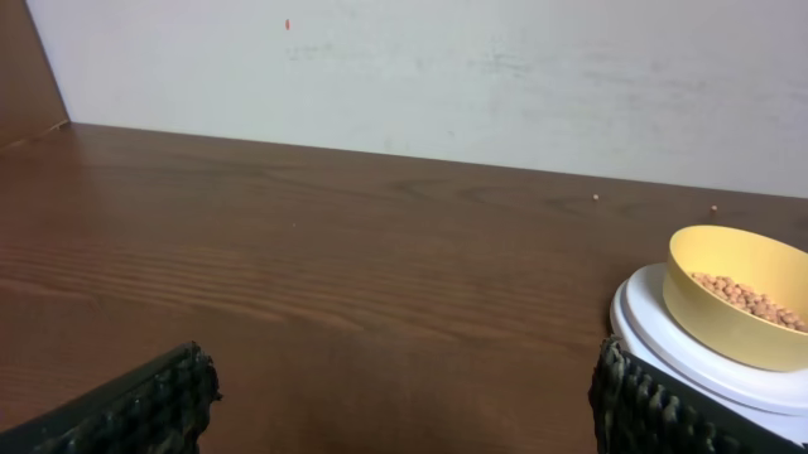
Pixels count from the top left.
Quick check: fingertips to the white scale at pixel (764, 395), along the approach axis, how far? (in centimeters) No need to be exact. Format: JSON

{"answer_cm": 12}

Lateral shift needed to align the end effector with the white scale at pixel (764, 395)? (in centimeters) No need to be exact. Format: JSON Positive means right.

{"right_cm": 23}

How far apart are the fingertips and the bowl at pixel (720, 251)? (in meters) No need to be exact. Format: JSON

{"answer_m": 0.34}

